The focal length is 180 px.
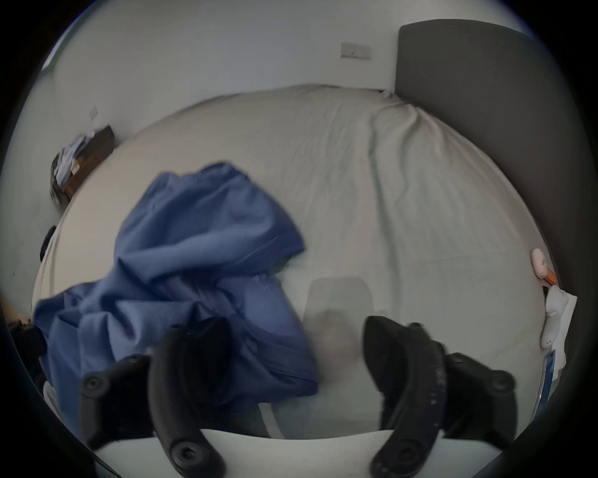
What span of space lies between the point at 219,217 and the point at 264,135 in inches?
9.59

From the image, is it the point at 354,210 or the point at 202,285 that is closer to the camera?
the point at 202,285

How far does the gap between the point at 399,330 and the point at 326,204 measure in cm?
13.9

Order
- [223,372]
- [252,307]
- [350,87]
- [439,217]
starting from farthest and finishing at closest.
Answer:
[350,87]
[439,217]
[252,307]
[223,372]

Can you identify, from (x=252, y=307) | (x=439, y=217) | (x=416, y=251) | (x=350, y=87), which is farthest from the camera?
(x=350, y=87)

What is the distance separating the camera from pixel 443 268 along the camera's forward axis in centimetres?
12.9

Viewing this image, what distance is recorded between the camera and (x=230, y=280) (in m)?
0.125

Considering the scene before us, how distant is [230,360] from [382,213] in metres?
0.186

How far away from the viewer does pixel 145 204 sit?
0.207m

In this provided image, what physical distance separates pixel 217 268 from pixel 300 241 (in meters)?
0.070

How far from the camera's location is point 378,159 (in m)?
0.231

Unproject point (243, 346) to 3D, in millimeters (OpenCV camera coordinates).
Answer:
(-37, 70, 99)

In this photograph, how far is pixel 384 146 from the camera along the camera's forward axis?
25.7cm

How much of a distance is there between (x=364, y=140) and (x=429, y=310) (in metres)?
0.283

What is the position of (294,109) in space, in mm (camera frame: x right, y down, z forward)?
(-14, -372, 415)

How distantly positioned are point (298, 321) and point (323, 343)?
0.024m

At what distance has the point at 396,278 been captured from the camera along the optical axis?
13.0 centimetres

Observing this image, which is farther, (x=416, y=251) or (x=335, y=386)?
(x=416, y=251)

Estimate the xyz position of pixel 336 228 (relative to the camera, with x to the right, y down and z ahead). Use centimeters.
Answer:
(3.5, -1.0, 16.3)

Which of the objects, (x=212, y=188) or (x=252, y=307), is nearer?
(x=252, y=307)

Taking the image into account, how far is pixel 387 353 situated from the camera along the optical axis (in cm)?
6.7

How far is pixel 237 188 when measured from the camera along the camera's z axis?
14.7cm

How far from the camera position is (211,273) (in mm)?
126
